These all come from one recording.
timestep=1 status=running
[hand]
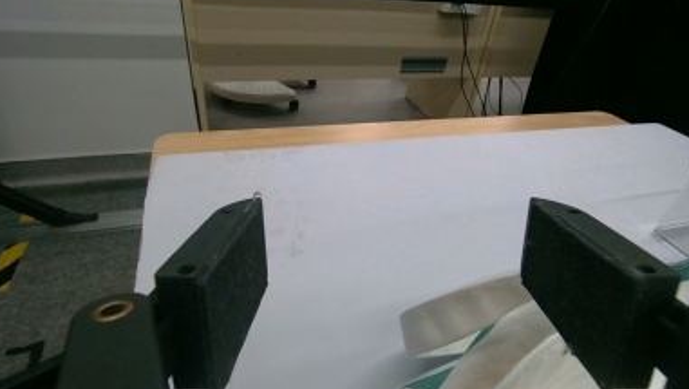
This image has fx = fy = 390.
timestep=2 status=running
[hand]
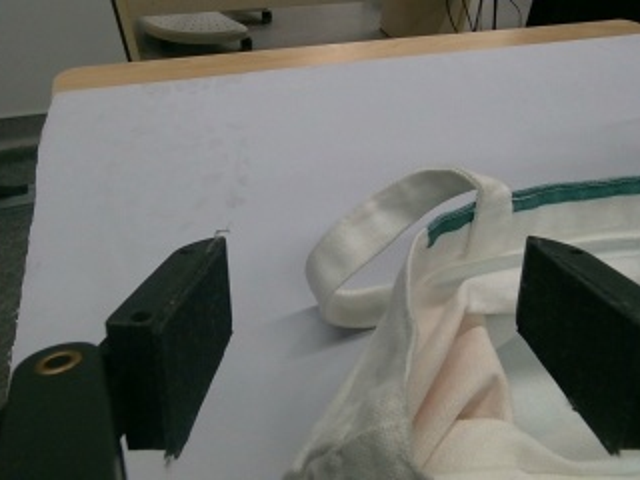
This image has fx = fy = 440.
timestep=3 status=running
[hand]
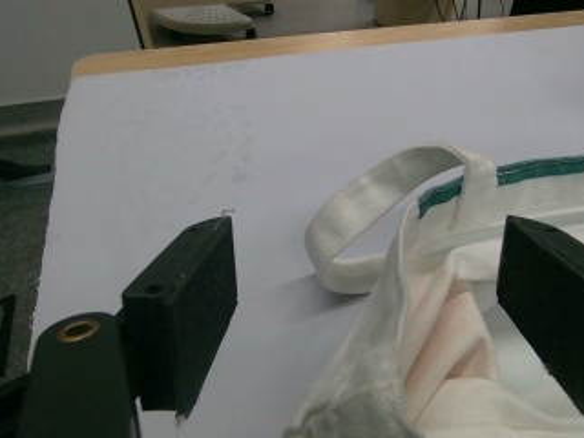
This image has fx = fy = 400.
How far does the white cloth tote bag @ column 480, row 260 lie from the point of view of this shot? 0.17 m
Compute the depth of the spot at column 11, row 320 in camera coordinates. 0.89 m
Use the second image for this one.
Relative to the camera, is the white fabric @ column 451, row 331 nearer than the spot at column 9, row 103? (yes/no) yes
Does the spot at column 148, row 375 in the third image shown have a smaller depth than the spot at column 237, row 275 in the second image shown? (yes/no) yes
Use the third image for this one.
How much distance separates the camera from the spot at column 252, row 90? 0.37 m
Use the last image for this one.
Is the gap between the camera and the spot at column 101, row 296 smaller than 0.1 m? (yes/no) no
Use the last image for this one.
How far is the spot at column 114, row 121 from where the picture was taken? 0.33 m
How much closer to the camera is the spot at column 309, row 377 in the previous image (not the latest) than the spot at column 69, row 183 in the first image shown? 1.09 m
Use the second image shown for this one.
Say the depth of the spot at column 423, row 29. 1.72 m
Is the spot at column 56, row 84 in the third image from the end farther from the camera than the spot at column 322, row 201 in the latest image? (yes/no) yes
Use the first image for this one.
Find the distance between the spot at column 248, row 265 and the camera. 0.09 m
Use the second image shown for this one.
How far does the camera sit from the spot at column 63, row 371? 0.06 m
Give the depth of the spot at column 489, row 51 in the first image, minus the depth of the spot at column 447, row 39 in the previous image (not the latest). 1.06 m
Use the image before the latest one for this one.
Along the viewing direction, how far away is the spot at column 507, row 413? 0.15 m
